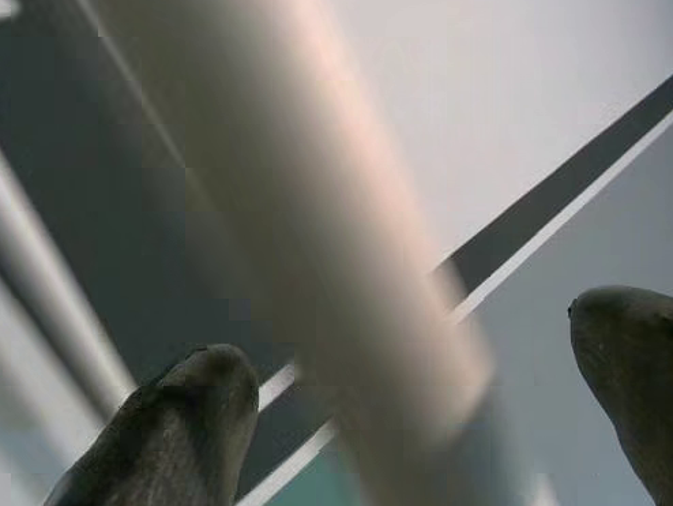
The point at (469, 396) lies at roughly 4 inches from the camera.
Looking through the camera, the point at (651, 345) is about 3 inches away.
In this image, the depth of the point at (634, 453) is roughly 3 inches.
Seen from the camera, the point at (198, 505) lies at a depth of 3 inches.
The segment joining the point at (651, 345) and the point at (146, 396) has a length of 3 inches.
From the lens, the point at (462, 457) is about 4 inches away.
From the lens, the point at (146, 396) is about 3 inches away.
